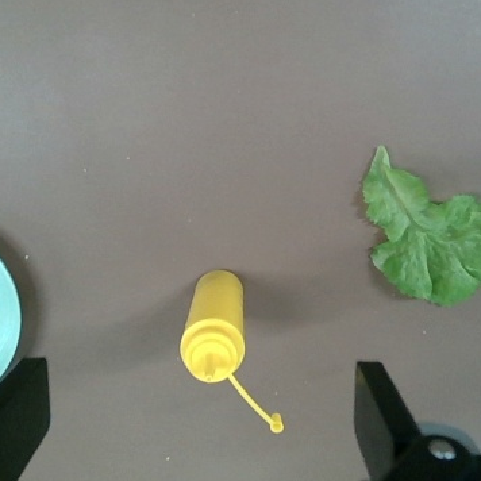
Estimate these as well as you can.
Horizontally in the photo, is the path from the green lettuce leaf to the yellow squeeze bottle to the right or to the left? left
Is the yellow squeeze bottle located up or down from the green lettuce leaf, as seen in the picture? down
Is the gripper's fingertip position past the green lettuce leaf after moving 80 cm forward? yes
